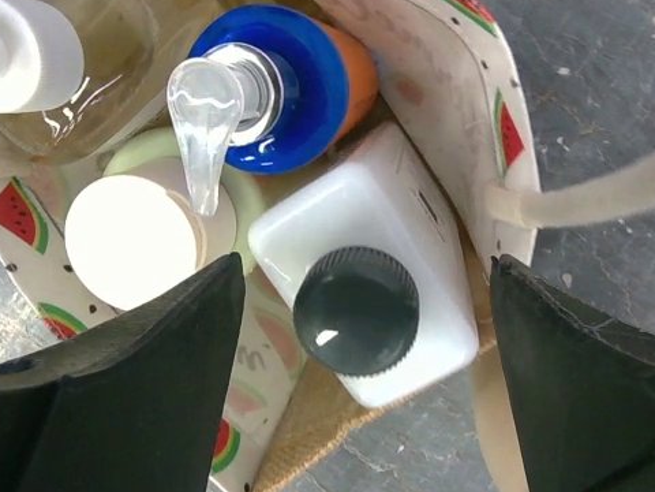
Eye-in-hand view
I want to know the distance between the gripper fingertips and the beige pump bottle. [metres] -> 0.102 metres
